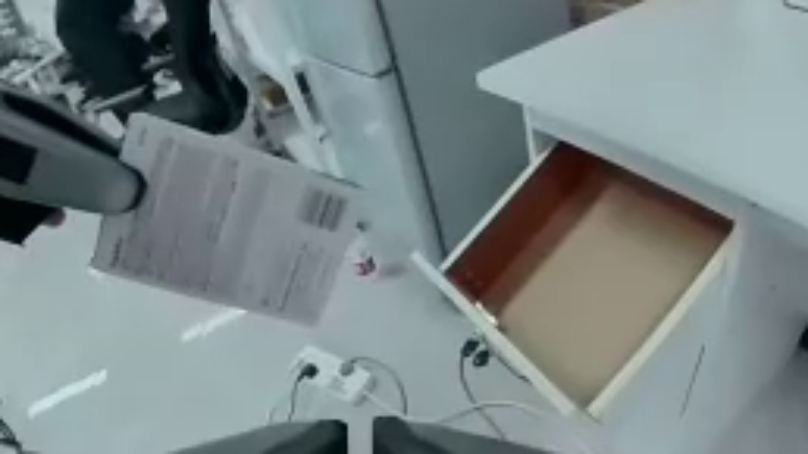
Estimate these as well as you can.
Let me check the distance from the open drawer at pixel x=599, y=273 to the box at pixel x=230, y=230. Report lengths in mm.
About 582 millimetres apart.
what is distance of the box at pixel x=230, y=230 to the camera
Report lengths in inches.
The camera is 9.6 inches from the box at pixel x=230, y=230.
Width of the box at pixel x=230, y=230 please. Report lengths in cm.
About 11.6 centimetres, judging by the image.
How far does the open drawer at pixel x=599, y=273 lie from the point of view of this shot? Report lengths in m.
The depth is 0.629 metres.
